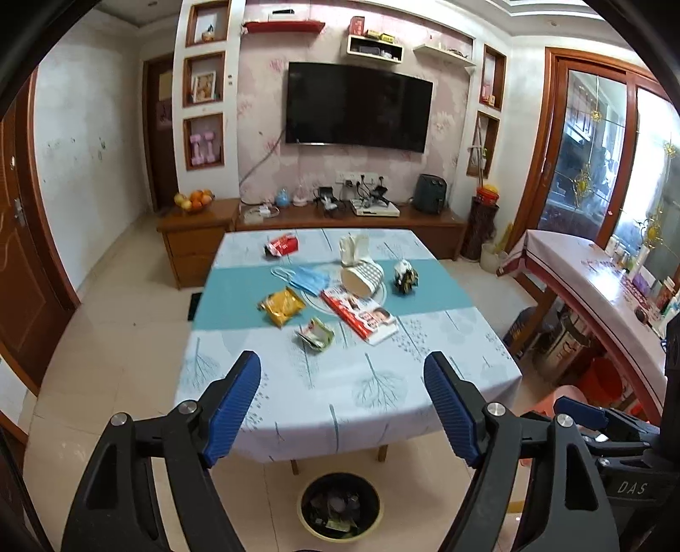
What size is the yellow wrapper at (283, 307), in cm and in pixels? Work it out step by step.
True size ~ 6.3 cm
Edges: (271, 293), (292, 316)
Size in pixels = sqrt((292 - 271)**2 + (316 - 293)**2) = 31 px
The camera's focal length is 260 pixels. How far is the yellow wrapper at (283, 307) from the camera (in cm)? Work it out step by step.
Distance from the camera = focal length * true size / size in pixels = 260 * 6.3 / 31 = 52.8 cm
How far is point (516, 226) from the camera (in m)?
1.834
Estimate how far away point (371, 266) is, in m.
0.605
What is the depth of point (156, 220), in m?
2.382
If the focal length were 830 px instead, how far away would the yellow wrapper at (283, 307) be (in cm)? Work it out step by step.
Distance from the camera = focal length * true size / size in pixels = 830 * 6.3 / 31 = 168.7 cm
